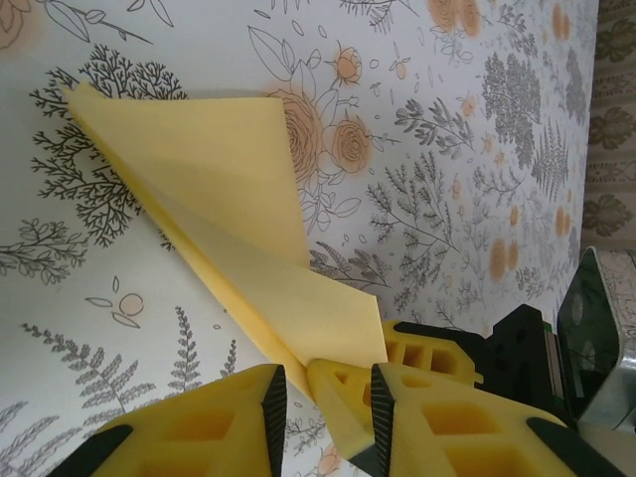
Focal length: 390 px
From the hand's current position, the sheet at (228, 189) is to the left.
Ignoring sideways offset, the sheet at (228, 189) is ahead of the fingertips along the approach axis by 0.066 m.
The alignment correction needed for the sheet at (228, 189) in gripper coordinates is 0.036 m to the left and 0.026 m up.
